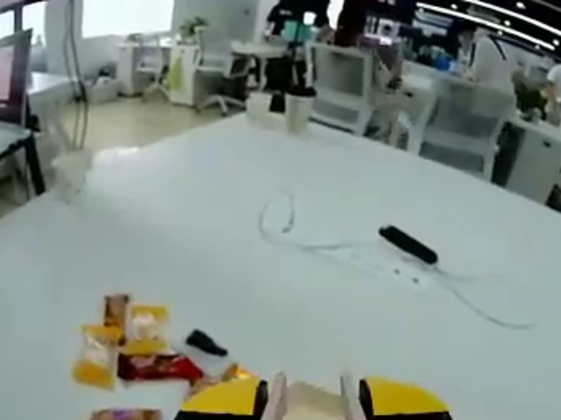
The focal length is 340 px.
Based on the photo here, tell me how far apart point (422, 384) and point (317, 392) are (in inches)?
5.35

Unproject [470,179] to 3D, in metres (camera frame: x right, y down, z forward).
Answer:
(0.553, -0.094, 0.877)

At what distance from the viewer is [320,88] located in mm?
2061

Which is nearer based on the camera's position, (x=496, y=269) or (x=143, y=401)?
(x=143, y=401)

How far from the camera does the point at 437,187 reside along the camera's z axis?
0.795 metres

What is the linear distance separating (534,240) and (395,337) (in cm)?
50.9

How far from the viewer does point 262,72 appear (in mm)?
3793

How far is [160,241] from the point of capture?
1.698 ft

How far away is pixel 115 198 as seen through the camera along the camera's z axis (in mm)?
616

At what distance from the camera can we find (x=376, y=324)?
1.339 ft

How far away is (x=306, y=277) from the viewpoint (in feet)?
1.580

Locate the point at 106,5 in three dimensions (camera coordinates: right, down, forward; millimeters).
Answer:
(-2540, -2891, 3693)

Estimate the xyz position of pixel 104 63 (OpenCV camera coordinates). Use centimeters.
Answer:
(-254.6, -209.2, 403.9)

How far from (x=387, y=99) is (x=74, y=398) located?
2.188 metres

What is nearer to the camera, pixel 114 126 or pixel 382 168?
pixel 382 168

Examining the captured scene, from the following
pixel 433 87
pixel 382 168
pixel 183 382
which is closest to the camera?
pixel 183 382

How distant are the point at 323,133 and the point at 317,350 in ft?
2.611

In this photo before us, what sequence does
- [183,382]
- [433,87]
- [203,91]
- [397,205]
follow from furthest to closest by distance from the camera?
1. [203,91]
2. [433,87]
3. [397,205]
4. [183,382]

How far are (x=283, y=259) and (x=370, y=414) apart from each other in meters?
0.432

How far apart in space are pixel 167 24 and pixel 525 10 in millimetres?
6188

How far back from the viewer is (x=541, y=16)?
12.946ft

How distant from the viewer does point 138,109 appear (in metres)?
3.685

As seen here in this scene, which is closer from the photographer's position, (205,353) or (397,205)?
(205,353)
